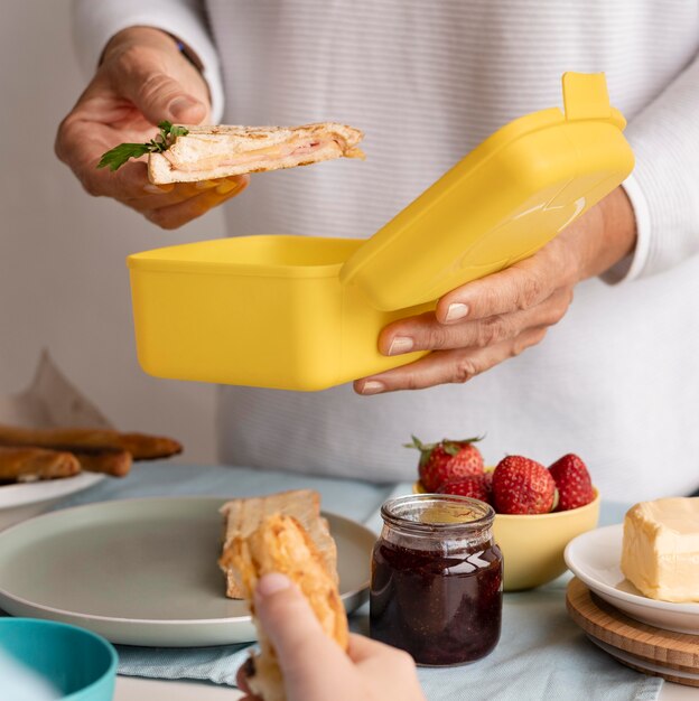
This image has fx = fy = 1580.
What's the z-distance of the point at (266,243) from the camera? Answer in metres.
0.92
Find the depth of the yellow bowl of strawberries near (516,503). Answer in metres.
0.86
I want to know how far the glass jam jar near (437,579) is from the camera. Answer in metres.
0.77
